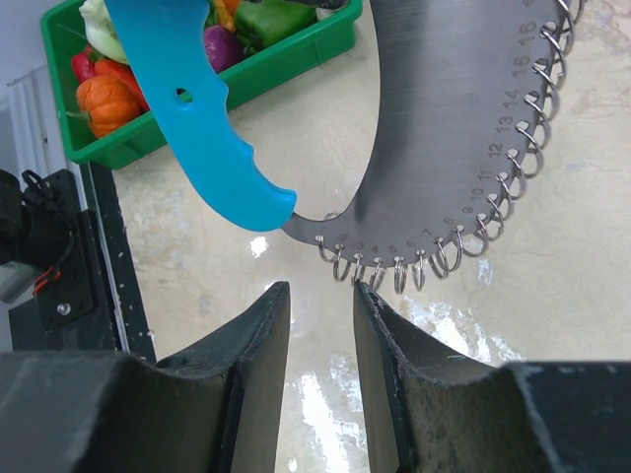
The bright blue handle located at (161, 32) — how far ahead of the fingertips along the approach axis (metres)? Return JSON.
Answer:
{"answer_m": 0.029}
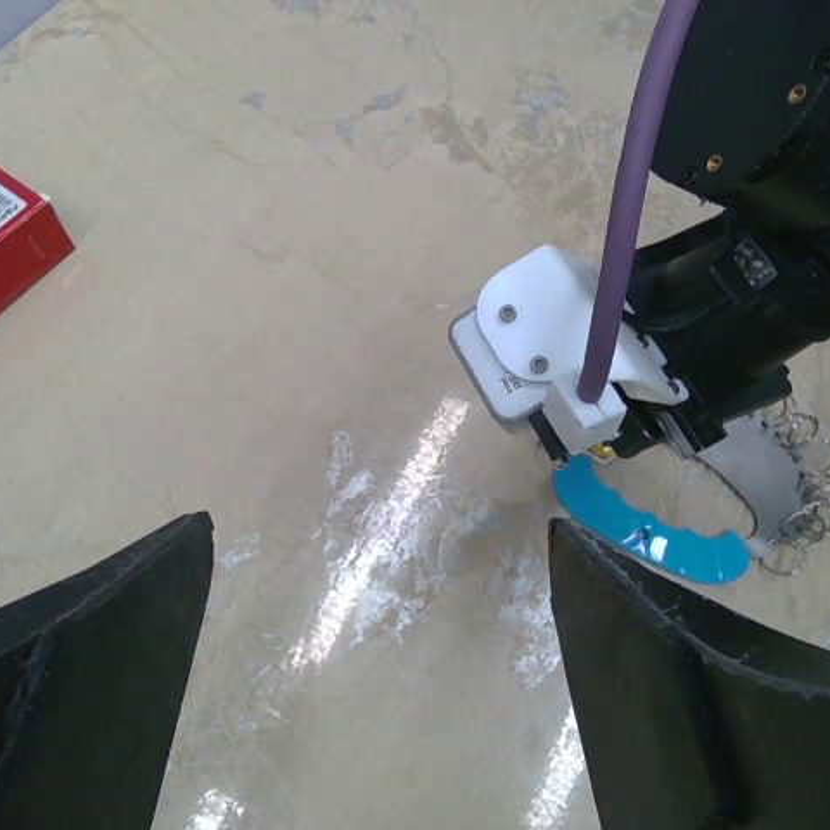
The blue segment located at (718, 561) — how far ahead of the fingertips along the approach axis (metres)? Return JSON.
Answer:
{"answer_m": 0.107}
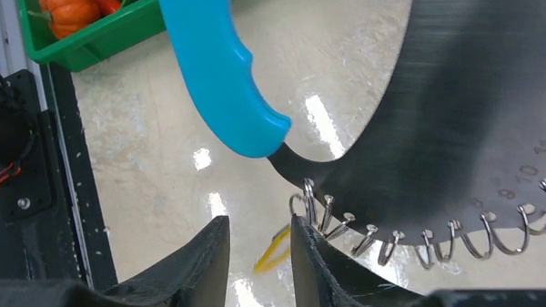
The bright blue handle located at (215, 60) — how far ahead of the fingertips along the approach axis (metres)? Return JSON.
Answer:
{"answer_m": 0.018}
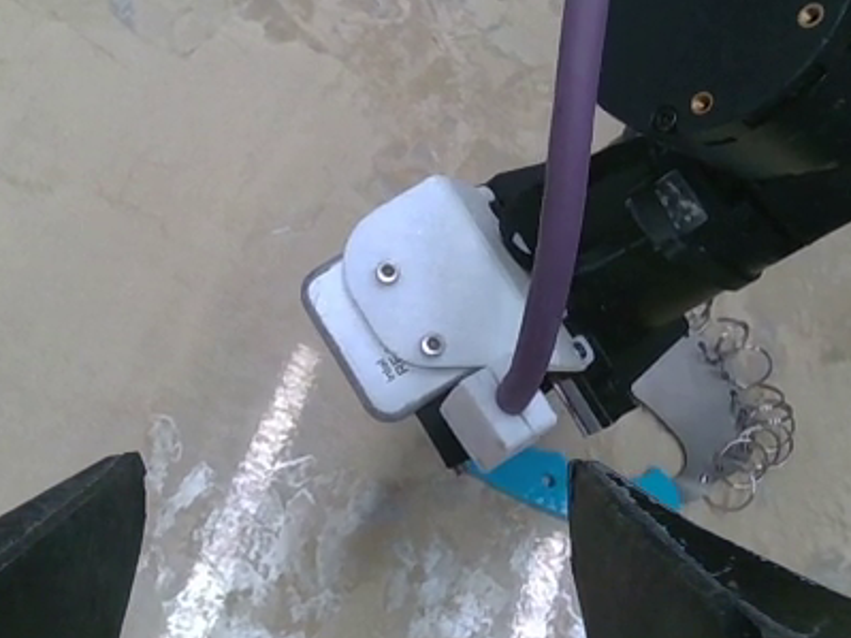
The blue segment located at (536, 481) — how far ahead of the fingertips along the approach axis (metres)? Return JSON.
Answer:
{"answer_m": 0.111}
